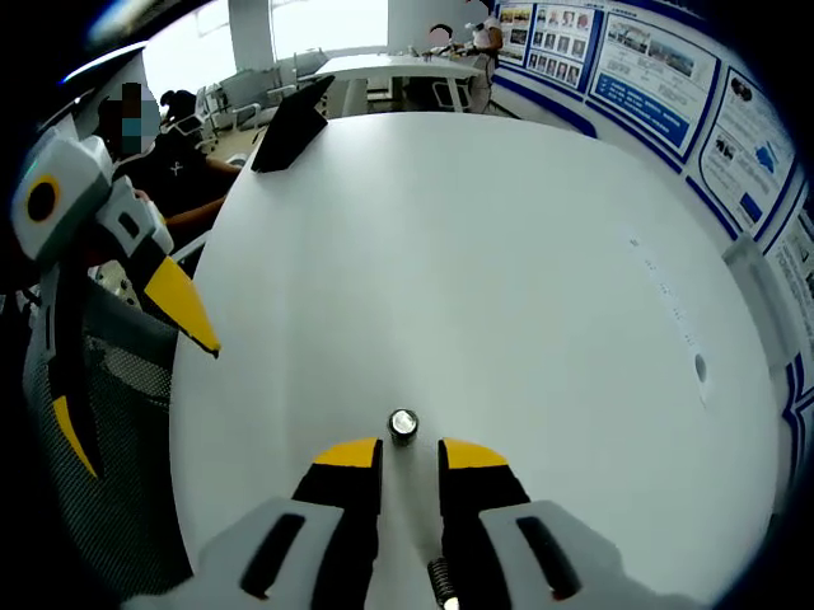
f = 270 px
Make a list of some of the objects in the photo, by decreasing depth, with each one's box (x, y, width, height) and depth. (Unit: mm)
1. gray office chair: [432, 53, 63, 60], 1600 mm
2. white table: [170, 113, 608, 496], 231 mm
3. small metal cylinder: [387, 409, 31, 38], 118 mm

